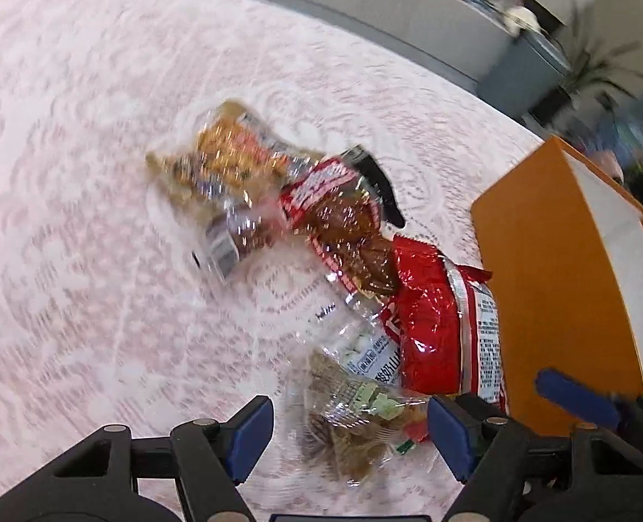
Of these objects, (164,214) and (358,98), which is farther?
(358,98)

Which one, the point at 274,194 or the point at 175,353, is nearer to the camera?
the point at 175,353

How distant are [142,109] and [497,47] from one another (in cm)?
173.1

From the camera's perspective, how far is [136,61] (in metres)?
0.303

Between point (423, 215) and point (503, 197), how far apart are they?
0.078 meters

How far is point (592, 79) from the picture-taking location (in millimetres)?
1580

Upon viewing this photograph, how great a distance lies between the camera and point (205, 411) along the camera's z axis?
198mm

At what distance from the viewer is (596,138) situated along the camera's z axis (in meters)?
2.032

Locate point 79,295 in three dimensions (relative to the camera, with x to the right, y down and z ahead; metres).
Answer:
(-0.134, 0.015, 0.198)

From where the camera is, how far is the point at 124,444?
0.265ft

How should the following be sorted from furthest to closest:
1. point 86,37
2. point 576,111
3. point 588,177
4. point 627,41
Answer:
1. point 576,111
2. point 627,41
3. point 588,177
4. point 86,37

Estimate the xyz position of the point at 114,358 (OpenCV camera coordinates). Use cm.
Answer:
(-10.9, 4.8, 19.1)

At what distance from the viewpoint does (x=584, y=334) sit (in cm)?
23.7

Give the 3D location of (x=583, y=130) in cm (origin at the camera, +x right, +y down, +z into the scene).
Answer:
(156.4, -84.9, 203.9)

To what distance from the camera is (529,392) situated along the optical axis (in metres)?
0.269

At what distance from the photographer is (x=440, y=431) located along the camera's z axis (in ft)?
0.383

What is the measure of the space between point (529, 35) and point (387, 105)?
4.691ft

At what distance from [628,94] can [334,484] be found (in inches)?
82.25

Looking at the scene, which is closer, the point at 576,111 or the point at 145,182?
the point at 145,182

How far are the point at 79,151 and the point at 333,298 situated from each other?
0.204m

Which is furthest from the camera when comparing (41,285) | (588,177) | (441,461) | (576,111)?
(576,111)

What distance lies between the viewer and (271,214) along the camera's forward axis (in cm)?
24.3
